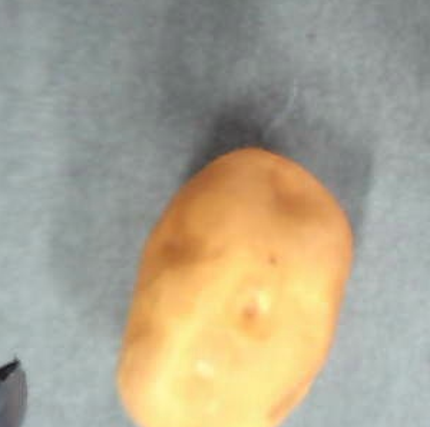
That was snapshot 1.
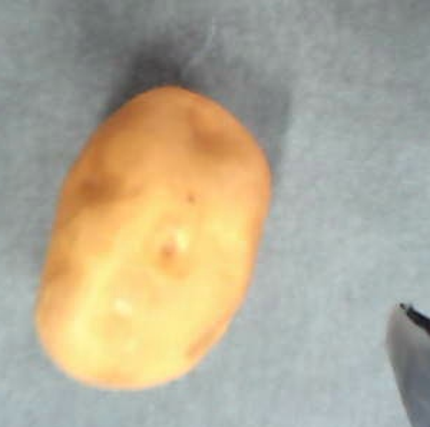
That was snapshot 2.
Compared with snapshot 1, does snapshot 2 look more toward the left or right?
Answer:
right
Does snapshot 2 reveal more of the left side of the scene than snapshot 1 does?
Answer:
no
